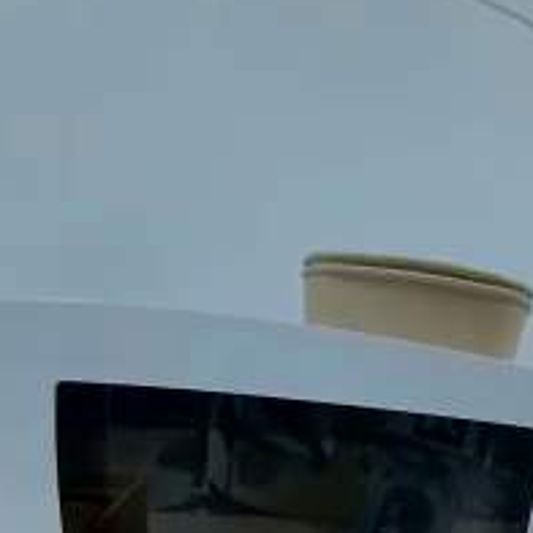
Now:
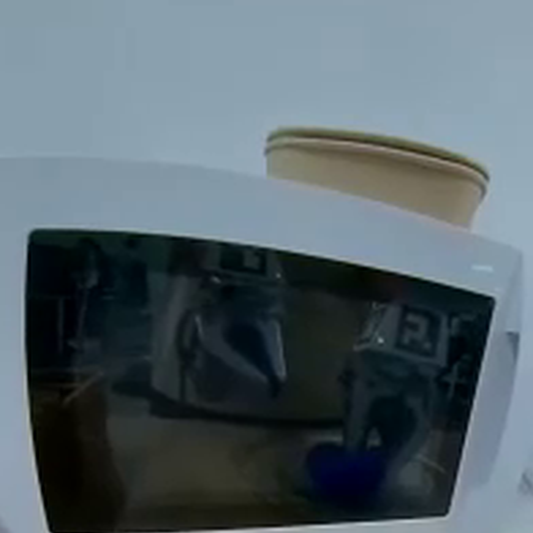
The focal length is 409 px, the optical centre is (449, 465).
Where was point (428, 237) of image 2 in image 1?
[474, 375]
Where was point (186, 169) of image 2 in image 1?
[216, 318]
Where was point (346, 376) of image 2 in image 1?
[392, 524]
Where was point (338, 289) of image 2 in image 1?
[382, 437]
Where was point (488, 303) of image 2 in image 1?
out of view
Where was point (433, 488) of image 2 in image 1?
out of view
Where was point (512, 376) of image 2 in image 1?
out of view
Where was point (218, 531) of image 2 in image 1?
out of view
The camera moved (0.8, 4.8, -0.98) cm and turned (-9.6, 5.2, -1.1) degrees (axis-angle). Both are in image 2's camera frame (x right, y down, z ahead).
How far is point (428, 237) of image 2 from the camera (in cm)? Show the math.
Match in image 1: (474, 375)
Lens distortion: too large to triangulate
Estimated depth ≈ 22.8 cm
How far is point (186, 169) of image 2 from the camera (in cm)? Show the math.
Match in image 1: (216, 318)
Lens distortion: too large to triangulate
Estimated depth ≈ 15.5 cm
